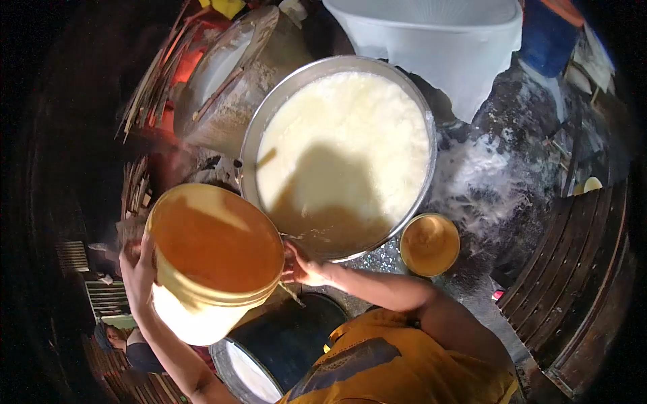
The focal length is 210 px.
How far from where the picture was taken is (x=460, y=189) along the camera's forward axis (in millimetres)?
1173

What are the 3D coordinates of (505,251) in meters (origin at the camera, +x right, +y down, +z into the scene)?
(1.287, 0.327, 1.044)

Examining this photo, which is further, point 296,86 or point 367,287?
point 296,86

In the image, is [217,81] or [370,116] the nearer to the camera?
[370,116]

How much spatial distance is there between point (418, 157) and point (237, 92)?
100.5cm

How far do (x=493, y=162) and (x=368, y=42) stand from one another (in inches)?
45.60

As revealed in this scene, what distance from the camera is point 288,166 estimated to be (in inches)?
33.22

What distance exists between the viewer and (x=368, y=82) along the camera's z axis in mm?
709

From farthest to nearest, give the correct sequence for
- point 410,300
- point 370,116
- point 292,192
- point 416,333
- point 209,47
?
1. point 209,47
2. point 292,192
3. point 370,116
4. point 410,300
5. point 416,333

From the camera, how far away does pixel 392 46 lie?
21.76 inches

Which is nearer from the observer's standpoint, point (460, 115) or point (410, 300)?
point (410, 300)

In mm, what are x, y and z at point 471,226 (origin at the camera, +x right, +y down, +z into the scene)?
(962, 137, 1130)

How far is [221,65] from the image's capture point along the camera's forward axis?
1445mm

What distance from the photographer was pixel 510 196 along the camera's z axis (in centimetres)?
101.5

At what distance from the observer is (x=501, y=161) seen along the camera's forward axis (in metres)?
1.041

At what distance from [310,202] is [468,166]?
44.16 inches

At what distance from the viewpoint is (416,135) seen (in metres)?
0.623

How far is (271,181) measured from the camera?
2.865ft

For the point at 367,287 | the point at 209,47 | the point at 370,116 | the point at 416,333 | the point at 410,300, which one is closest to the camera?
the point at 416,333

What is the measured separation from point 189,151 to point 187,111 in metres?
1.060

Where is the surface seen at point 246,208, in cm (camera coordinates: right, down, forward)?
(-20.6, 0.8, 51.0)

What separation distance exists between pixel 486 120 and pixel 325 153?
52.45 inches

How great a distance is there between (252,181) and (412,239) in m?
1.027
